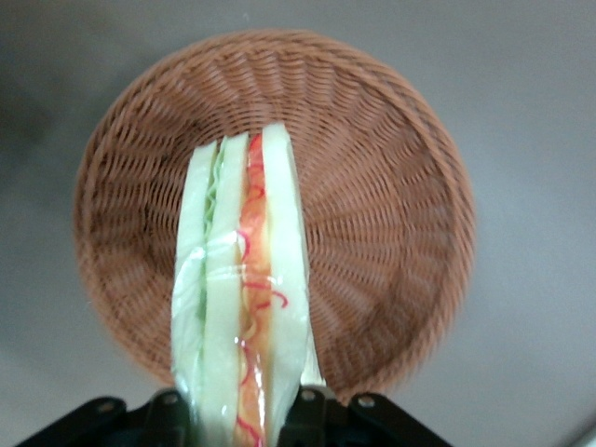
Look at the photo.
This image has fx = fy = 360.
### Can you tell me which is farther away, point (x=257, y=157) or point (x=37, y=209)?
Point (x=37, y=209)

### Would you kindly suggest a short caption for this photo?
Wrapped sandwich held over a wicker basket

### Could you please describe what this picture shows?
A black gripper holds what looks like a clear-wrapped sandwich with white bread and a red and orange filling over a round brown woven basket on a grey surface.

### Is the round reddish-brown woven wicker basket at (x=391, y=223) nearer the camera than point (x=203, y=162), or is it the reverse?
Point (x=203, y=162)

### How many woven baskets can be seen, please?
Just one

